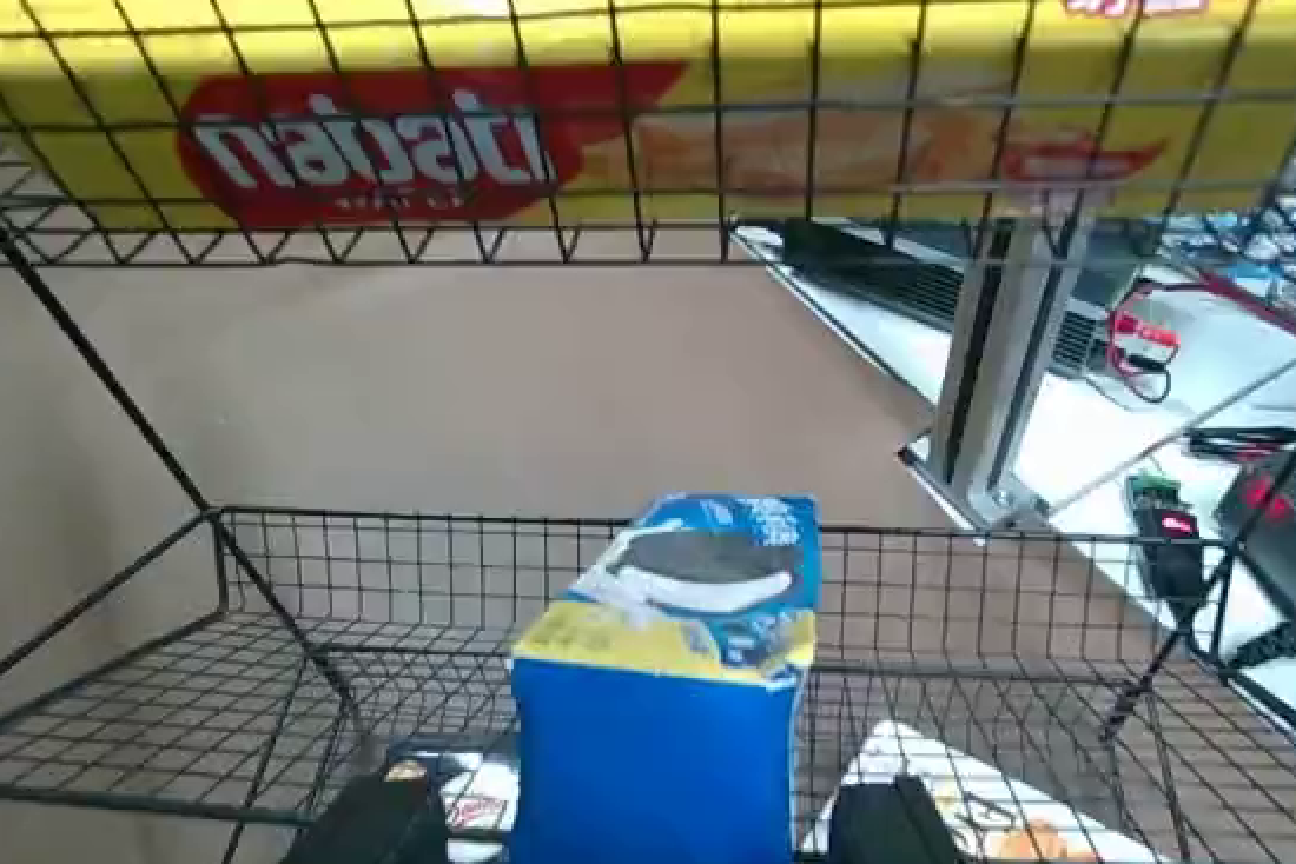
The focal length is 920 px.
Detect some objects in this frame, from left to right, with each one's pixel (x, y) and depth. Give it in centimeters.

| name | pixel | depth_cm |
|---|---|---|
| black electronic device | [924, 283] | 65.7 |
| metal post | [1019, 286] | 42.7 |
| black electronic device | [1169, 561] | 51.5 |

